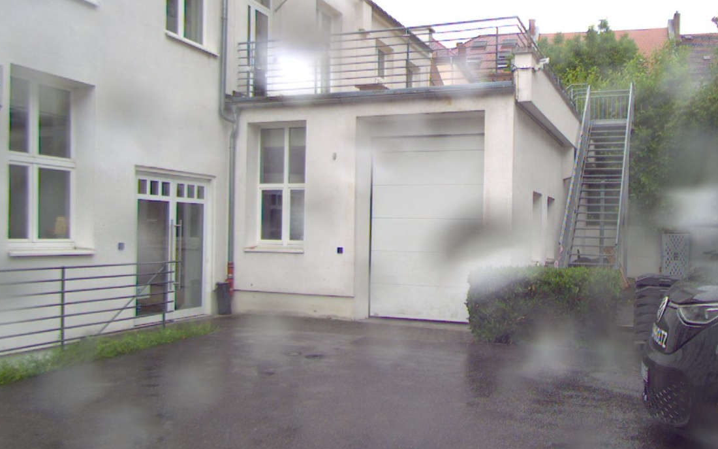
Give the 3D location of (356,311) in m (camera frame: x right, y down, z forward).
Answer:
(-0.03, 1.57, 12.18)

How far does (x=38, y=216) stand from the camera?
1158 centimetres

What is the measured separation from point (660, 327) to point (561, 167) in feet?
38.7

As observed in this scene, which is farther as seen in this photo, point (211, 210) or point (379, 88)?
point (211, 210)

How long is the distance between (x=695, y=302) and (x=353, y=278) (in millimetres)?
8238

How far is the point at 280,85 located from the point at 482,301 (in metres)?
8.31

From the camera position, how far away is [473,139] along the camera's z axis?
11634 millimetres

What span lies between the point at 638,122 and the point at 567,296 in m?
13.5

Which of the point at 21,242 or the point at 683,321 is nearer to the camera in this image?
the point at 683,321

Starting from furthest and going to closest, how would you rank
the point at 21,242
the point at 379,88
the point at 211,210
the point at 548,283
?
the point at 211,210 → the point at 379,88 → the point at 21,242 → the point at 548,283

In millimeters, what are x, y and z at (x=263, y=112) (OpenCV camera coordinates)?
(-1812, -2082, 12734)

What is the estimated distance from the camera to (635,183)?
764 inches

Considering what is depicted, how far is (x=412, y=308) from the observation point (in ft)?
39.8

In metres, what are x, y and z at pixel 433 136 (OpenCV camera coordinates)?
(1.41, -1.59, 11.98)

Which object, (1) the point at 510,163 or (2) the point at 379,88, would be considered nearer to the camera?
(1) the point at 510,163

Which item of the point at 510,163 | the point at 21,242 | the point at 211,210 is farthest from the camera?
the point at 211,210

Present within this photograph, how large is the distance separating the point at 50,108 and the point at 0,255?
255 centimetres

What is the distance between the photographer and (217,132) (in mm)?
13018

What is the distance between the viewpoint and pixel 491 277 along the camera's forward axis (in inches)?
345

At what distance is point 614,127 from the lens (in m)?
17.2

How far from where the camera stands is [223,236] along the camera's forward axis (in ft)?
43.1

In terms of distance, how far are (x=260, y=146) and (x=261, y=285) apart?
9.26 feet

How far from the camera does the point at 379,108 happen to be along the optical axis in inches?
460
